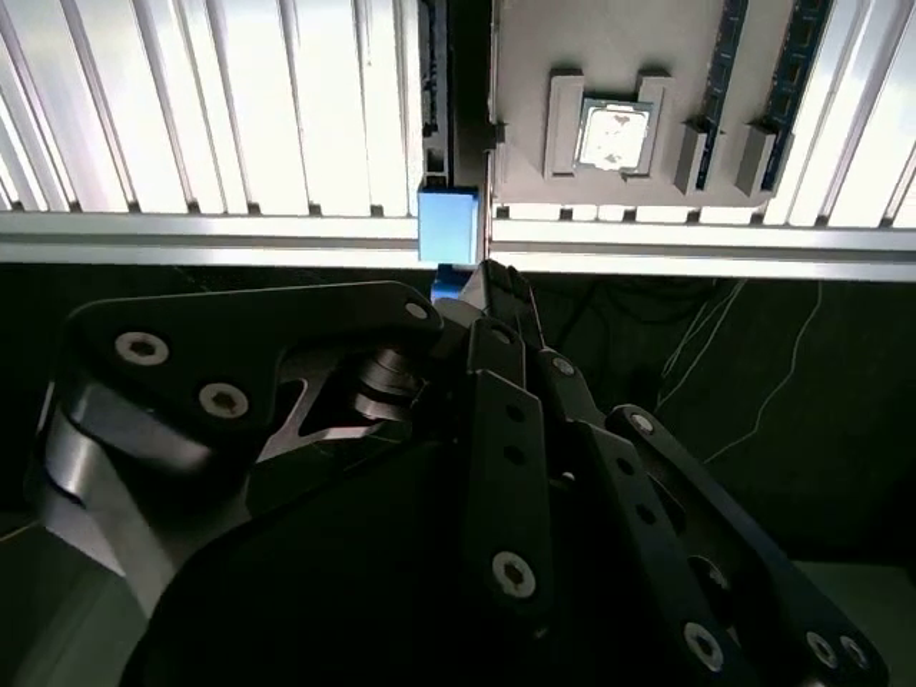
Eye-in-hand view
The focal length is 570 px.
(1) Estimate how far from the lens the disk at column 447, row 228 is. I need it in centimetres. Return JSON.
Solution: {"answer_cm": 19.5}
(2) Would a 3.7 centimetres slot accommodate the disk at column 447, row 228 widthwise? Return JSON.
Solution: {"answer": true}
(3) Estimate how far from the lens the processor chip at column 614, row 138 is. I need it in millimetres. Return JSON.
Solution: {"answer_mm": 309}
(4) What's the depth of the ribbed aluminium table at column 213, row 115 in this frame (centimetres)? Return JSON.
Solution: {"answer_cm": 32.9}
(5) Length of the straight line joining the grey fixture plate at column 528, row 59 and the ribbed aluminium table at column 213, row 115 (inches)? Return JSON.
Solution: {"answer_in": 7.2}
